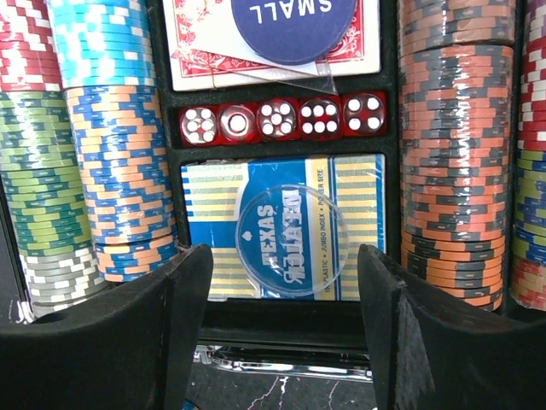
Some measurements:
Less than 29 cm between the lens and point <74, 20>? Yes.
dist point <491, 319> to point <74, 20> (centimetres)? 17.3 cm.
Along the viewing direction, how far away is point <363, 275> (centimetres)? 13.2 cm.
